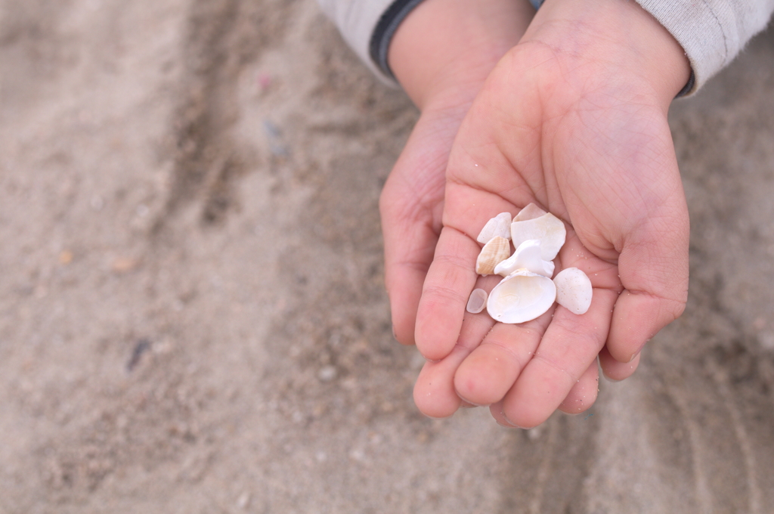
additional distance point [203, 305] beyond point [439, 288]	83 mm.
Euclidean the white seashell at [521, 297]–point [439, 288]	25 mm.
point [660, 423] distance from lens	284 mm.
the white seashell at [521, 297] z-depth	235 mm.
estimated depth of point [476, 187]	258 mm.
